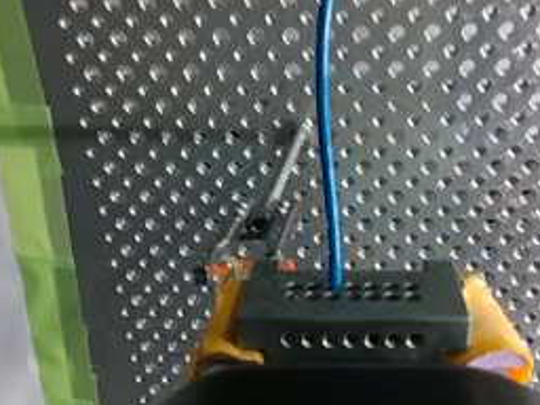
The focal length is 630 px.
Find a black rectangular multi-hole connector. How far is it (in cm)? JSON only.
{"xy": [393, 321], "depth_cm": 10.8}
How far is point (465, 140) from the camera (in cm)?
37.9
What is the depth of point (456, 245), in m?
0.409
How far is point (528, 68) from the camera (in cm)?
35.7
